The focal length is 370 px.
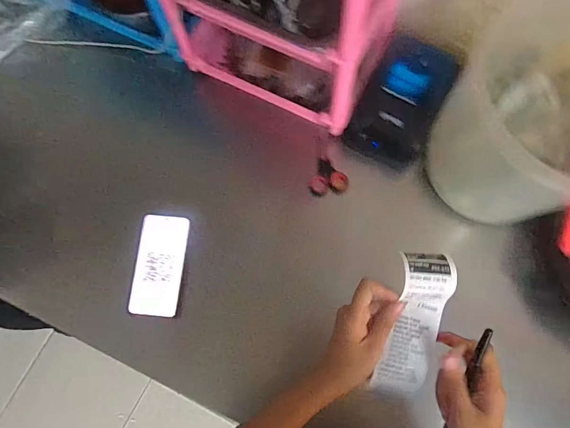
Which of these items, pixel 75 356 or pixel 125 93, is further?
pixel 75 356

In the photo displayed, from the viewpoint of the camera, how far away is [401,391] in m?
0.366

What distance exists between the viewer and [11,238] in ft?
2.348

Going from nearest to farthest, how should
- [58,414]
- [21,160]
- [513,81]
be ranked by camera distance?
[513,81] → [21,160] → [58,414]

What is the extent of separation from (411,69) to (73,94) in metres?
0.633

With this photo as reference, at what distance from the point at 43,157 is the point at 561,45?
34.67 inches

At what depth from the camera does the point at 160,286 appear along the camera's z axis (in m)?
0.583

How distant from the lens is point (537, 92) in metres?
0.545

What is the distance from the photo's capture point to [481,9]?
517 mm

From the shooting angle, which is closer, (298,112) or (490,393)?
(490,393)

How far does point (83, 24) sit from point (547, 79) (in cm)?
77.9

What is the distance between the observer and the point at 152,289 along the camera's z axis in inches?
23.08

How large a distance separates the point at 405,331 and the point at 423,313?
0.027m

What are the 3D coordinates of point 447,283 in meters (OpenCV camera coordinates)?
(0.167, 0.072, 0.364)

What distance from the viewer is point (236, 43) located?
63.5 centimetres

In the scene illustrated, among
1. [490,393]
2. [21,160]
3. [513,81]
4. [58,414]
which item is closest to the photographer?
[490,393]

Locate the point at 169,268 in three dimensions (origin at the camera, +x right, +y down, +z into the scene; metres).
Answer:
(-0.179, 0.090, 0.591)

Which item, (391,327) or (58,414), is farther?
(58,414)

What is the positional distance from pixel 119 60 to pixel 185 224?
1.299ft

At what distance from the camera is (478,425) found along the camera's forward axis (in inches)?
12.66

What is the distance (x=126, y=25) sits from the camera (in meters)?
0.731

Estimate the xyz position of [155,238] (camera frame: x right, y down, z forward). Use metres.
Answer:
(-0.204, 0.044, 0.610)

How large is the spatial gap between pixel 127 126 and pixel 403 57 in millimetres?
557
